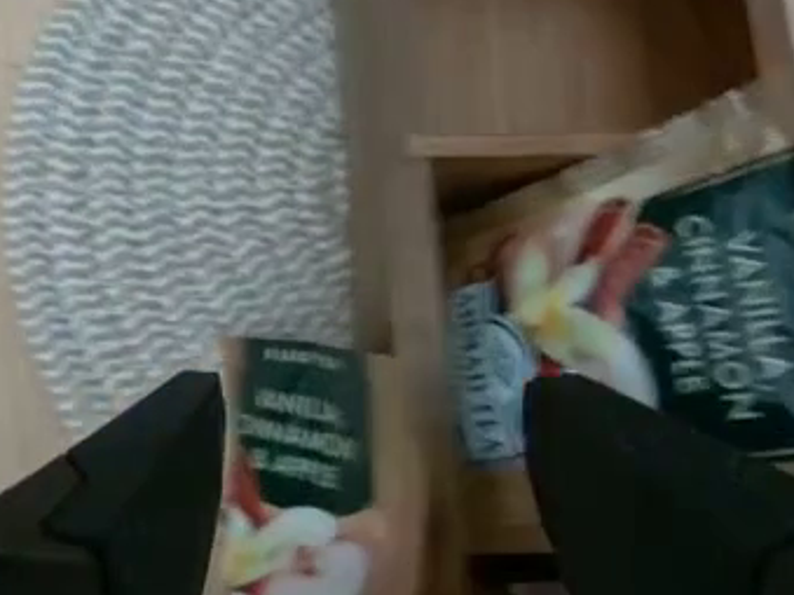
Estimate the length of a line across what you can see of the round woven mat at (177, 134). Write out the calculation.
Physical size ≈ 8.0 cm
Endpoints: (7, 146), (342, 124)
Apparent size = √((342 - 7)² + (146 - 124)²) = 336 px
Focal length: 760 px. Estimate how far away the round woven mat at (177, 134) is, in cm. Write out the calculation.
Distance from the camera = focal length · physical size / apparent size = 760 · 8.0 / 336 = 18.1 cm
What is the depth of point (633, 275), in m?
0.122
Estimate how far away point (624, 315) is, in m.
0.122
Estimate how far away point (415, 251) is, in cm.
12.8
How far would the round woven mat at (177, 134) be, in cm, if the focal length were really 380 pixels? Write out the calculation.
Distance from the camera = focal length · physical size / apparent size = 380 · 8.0 / 336 = 9.0 cm
